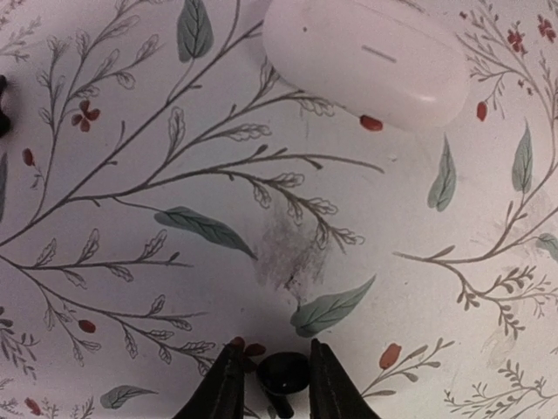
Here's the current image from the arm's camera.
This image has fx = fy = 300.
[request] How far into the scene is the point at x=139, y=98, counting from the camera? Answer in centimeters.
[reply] It's roughly 9.1 cm from the lens.
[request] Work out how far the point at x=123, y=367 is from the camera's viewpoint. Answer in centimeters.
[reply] Estimated at 9.4 cm.
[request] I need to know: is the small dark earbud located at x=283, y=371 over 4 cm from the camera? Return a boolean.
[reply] True
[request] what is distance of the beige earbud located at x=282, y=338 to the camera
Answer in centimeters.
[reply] This image doesn't seem to have a beige earbud in it.
